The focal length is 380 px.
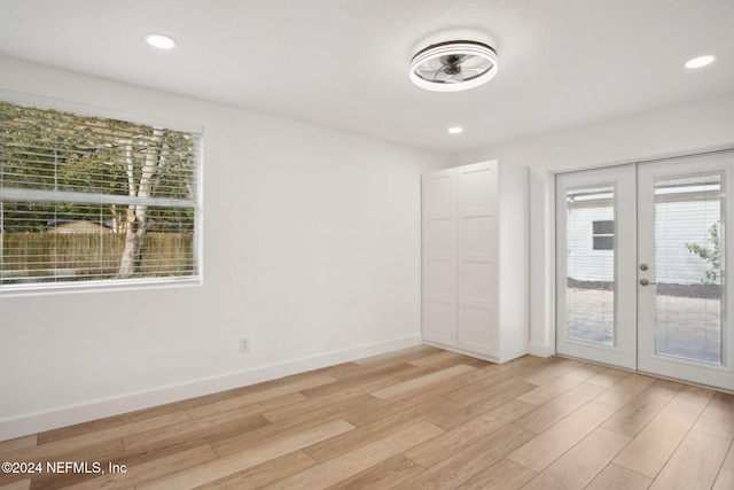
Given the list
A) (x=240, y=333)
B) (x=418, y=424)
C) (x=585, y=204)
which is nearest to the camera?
(x=418, y=424)

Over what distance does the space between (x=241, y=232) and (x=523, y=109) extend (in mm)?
2727

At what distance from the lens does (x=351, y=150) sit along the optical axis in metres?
4.11

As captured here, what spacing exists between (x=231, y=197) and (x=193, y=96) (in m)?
0.86

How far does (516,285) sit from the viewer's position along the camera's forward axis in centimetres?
416

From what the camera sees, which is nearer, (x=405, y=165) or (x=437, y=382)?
(x=437, y=382)

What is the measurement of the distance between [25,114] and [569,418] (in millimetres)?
4298

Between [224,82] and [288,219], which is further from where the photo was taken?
[288,219]

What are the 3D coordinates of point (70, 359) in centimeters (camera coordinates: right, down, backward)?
(-204, 79, -260)

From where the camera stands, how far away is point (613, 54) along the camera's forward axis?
2387mm

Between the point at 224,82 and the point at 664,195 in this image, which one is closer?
the point at 224,82

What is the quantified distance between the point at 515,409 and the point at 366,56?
8.93 feet

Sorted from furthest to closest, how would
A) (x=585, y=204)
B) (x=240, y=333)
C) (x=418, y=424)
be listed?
(x=585, y=204) → (x=240, y=333) → (x=418, y=424)

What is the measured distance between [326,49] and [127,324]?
2394 mm

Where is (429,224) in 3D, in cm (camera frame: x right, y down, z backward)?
(77, -25, -468)

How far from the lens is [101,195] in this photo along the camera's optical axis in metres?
2.79

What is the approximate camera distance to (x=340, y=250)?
13.1ft

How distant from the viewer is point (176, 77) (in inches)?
108

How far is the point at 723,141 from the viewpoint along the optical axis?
3.06 meters

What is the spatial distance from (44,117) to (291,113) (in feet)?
5.88

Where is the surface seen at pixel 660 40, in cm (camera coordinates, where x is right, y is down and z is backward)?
(171, -119, -221)

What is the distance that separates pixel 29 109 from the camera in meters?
2.56

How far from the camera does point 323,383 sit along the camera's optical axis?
3.39 meters
